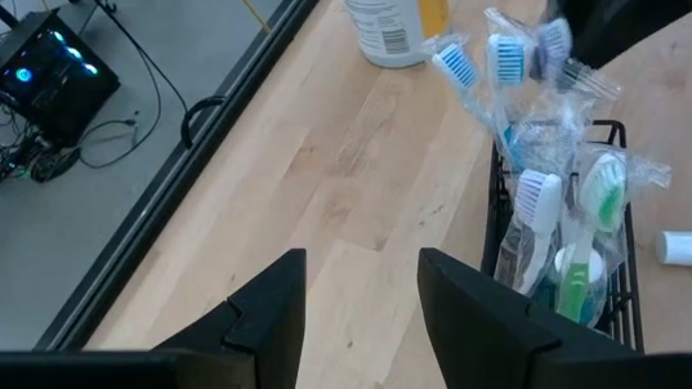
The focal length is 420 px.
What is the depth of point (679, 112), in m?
0.343
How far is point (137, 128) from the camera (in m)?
2.062
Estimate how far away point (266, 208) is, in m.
0.442
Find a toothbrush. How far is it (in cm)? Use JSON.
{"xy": [538, 204], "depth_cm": 16.7}
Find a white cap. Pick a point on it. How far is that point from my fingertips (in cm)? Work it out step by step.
Where the fingertips would meet: pixel (360, 262), depth ≈ 11.0 cm
White cap: pixel (681, 245), depth ≈ 27.6 cm
Ahead = object depth - fingertip depth = 27.6 - 11.0 = 16.6 cm
Right of the fingertips ≈ 23.0 cm
Down from the fingertips ≈ 1.8 cm
Distance = √(ahead² + right² + down²) = √(16.6² + 23.0² + 1.8²) = 28.4 cm
